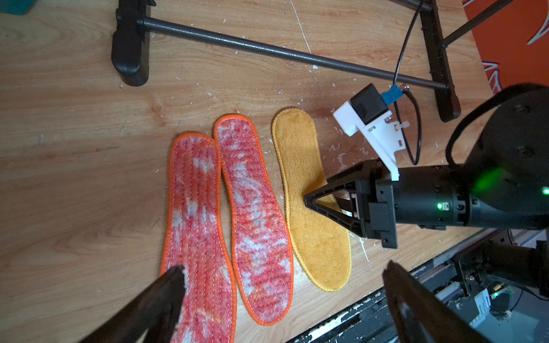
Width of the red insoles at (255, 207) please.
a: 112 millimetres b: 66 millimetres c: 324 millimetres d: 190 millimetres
b
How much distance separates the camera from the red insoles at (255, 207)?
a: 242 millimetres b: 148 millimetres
a
